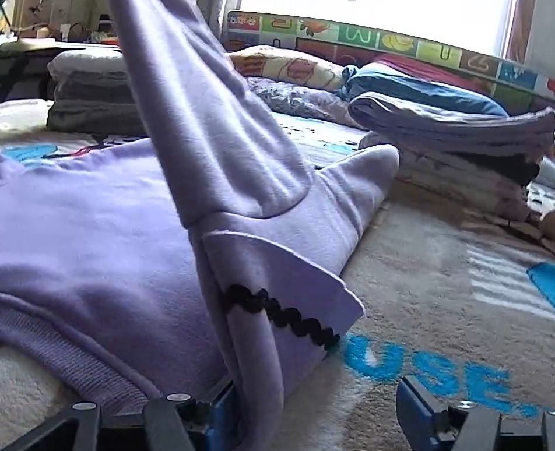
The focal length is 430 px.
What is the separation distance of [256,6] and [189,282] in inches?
77.54

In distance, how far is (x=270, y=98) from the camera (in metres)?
1.38

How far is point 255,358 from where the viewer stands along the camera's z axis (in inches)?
4.53

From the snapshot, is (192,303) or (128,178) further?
(128,178)

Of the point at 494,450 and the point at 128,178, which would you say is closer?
the point at 494,450

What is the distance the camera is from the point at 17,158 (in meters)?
0.43

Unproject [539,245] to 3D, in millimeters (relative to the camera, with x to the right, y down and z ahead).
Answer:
(280, 15, 407)

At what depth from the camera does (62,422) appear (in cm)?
7.5

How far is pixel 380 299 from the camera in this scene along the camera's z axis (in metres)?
0.24

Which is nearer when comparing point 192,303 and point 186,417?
point 186,417

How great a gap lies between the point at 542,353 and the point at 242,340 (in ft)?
0.58

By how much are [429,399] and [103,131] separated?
658 mm

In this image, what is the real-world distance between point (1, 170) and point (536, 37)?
6.166 feet

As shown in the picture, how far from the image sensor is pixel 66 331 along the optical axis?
0.16 m

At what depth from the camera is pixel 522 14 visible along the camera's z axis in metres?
1.46

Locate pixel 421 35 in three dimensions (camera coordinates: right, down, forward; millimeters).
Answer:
(601, -849, 1701)

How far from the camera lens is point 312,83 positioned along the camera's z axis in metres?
1.44

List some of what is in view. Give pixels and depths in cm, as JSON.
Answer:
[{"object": "lilac sweatshirt", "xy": [36, 238], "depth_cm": 23.0}, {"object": "blanket-covered bed", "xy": [444, 296], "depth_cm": 25.2}]
